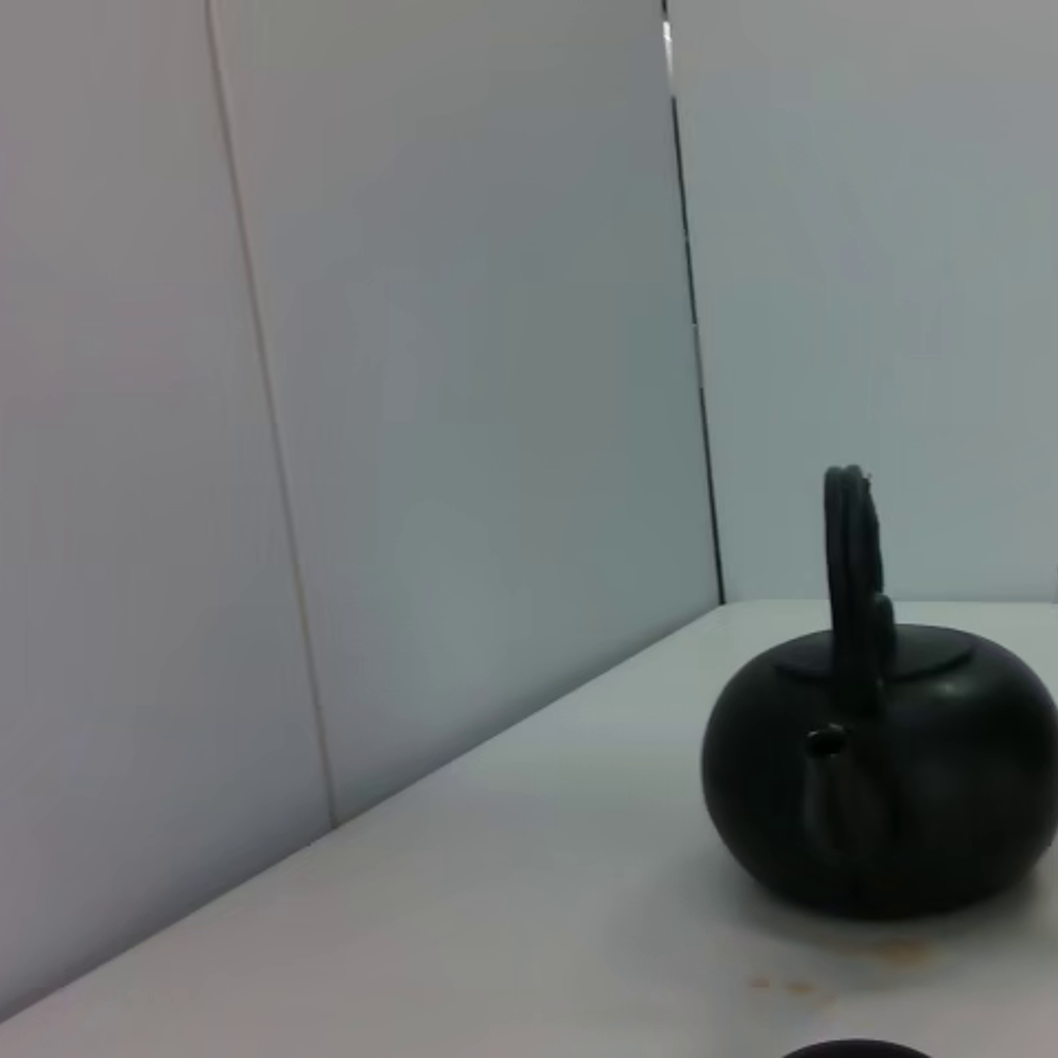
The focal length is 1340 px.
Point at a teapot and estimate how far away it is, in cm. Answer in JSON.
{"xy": [889, 770], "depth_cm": 43.9}
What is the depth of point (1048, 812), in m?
0.458
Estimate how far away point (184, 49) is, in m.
0.572
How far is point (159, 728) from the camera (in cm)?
56.5
